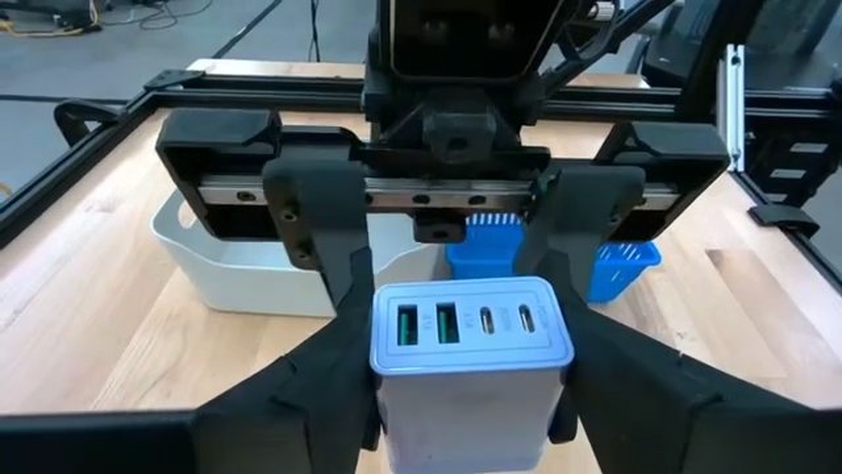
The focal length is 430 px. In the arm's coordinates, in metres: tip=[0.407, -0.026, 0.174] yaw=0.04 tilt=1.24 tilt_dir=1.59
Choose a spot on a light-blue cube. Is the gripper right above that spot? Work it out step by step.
Light-blue cube: at (472, 335)
Going straight down, the gripper lands at: (463, 315)
Gap right in the image ≈ 0.001 m
Gap up in the image ≈ -0.012 m
Image right, in the arm's axes = (cos(yaw), sin(yaw)) = (cos(0.04), sin(0.04)) = (0.999, 0.040)
Image up, in the arm's axes = (-sin(yaw), cos(yaw)) = (-0.040, 0.999)
Move = gap right × image right + gap up × image up = 0.001 × (0.999, 0.040) + (-0.012) × (-0.040, 0.999) = (0.001, -0.012) m
New position = tip + move = (0.407, -0.026) + (0.001, -0.012) = (0.408, -0.038) m
Length of the move = √(0.001² + (-0.012)²) = 0.012 m
Lined up (within 0.02 m)? 0.012 < 0.02, so yes
